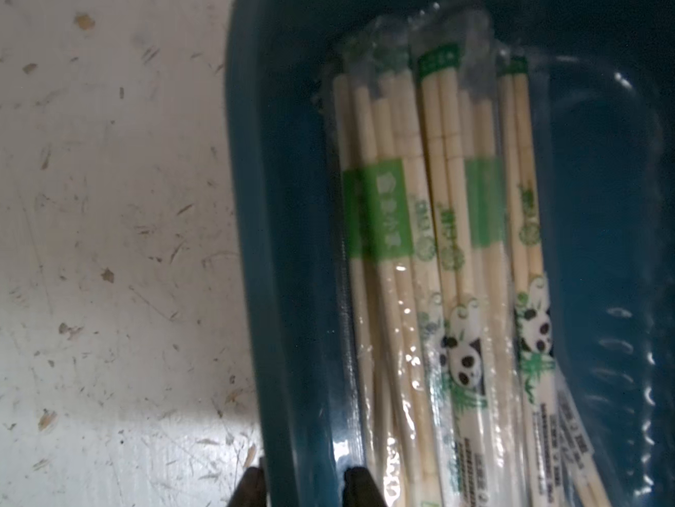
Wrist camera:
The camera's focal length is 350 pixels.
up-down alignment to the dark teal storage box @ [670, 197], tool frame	5.8 cm up
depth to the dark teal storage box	13.2 cm
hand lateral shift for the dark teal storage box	13.8 cm to the right
